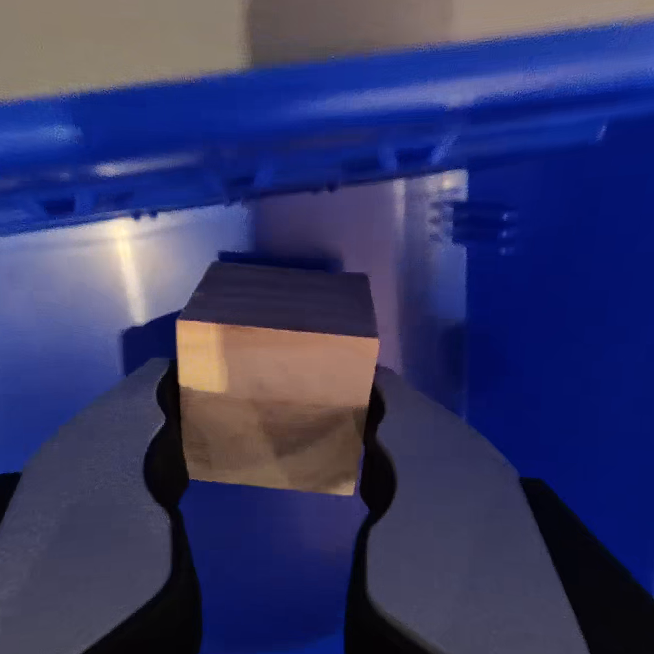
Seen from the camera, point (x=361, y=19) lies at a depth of 15 cm.
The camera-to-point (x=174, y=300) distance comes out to 15 cm.
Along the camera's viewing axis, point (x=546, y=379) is 13 cm out.
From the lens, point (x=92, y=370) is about 15 cm away.
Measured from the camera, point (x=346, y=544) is 18 cm away.
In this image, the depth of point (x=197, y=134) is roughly 5 cm.
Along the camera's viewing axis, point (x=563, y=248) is 12 cm out.
